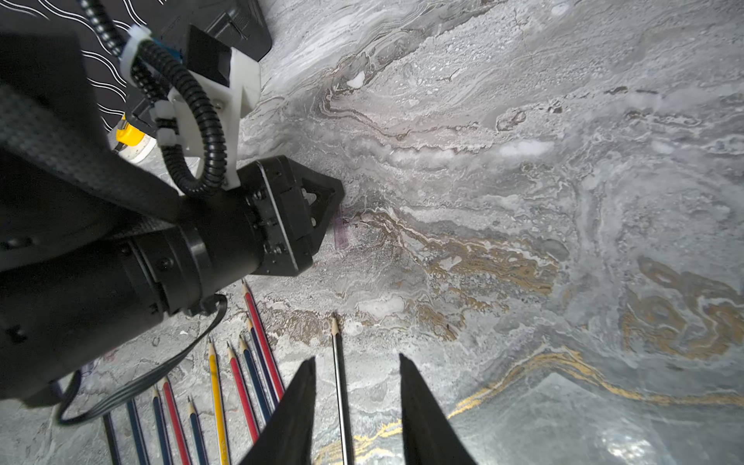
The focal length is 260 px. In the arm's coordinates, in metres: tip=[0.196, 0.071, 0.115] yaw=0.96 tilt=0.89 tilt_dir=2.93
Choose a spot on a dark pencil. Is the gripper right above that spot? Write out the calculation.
Dark pencil: at (135, 425)
Going straight down, the gripper lands at: (425, 351)
Gap right in the image ~ -0.334 m
Gap up in the image ~ -0.088 m
Image right, in the arm's axes = (cos(yaw), sin(yaw)) = (cos(0.96), sin(0.96)) = (0.574, 0.819)
Image up, in the arm's axes = (-sin(yaw), cos(yaw)) = (-0.819, 0.574)
Move = gap right * image right + gap up * image up = -0.334 * (0.574, 0.819) + (-0.088) * (-0.819, 0.574) = (-0.120, -0.324) m
New position = tip + move = (0.196, 0.071) + (-0.120, -0.324) = (0.076, -0.253) m
Length of the move = sqrt((-0.120)**2 + (-0.324)**2) = 0.346 m
Lined up (within 0.02 m)? 0.346 >= 0.02, so no
